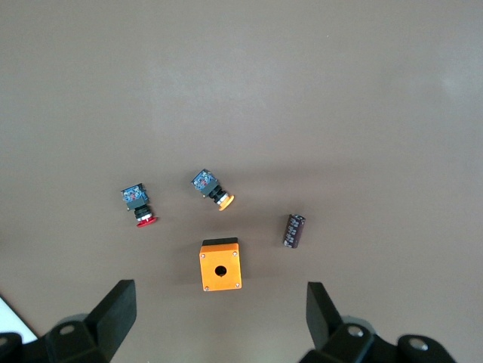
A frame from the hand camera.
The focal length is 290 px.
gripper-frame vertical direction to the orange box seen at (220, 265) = down
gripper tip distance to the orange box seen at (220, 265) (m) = 0.382
